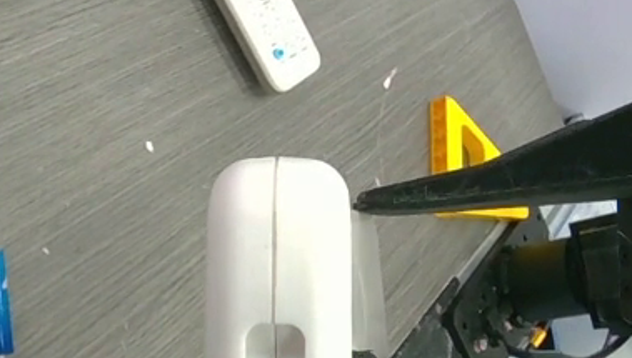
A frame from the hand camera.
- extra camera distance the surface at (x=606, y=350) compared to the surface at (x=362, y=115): 14.9 centimeters
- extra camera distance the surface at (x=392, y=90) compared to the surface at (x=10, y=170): 23.9 centimeters
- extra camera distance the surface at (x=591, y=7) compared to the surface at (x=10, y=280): 47.1 centimeters
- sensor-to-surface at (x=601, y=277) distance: 50.8 centimeters
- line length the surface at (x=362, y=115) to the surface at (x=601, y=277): 20.5 centimeters
